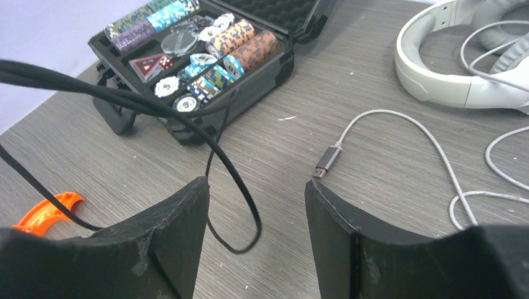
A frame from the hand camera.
Were the USB plug at (329, 157) dragged directly away from the gripper, would it drift left or right in this view?
=> right
Which side of the image, left or right, is farther from the white padded headset at (496, 90)?
=> left
Nudge the USB plug at (329, 157) a little rightward in the picture: are the white padded headset at (496, 90) and the USB plug at (329, 157) then further apart or closer together?
=> closer together
